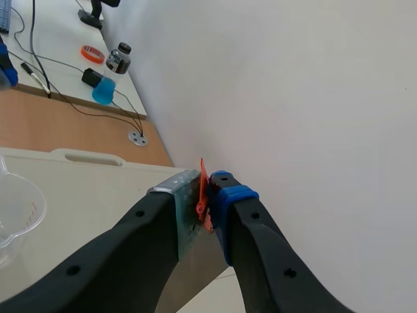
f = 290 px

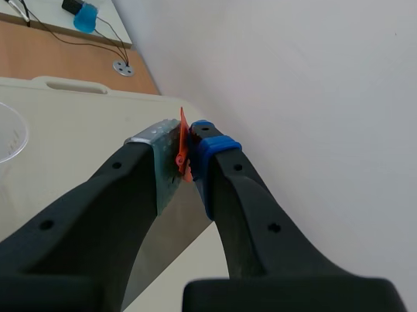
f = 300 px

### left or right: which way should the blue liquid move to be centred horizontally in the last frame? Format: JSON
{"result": "right"}

